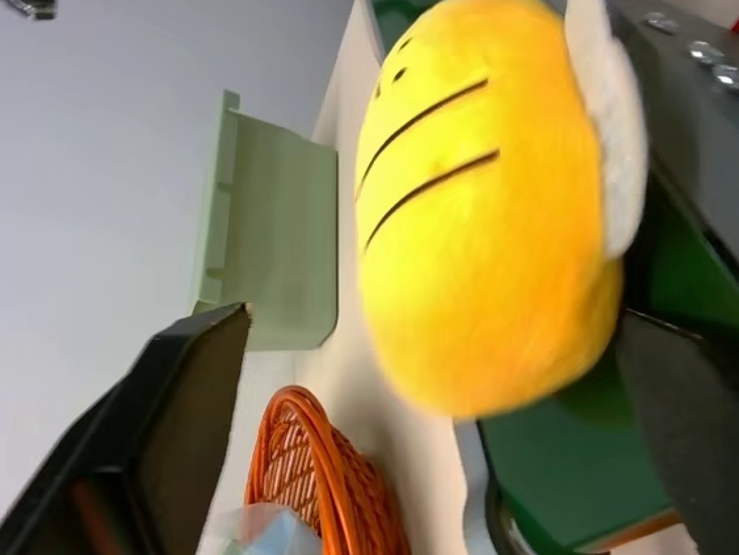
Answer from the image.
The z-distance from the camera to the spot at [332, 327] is 52.4 cm.
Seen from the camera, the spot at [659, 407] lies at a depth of 8.0 cm.
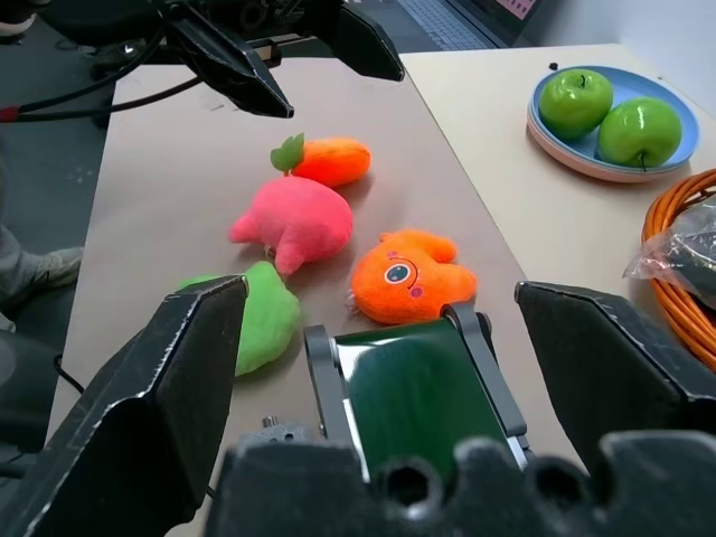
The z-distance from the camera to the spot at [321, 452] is 4.9 cm.
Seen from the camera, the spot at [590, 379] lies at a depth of 7.5 cm.
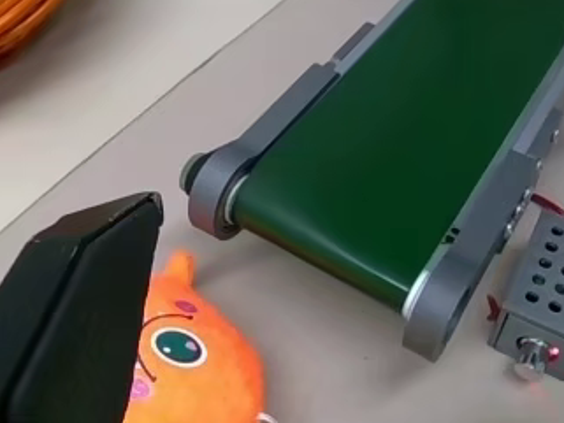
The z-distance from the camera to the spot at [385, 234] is 25.1 cm.
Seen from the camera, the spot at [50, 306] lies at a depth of 6.9 cm.
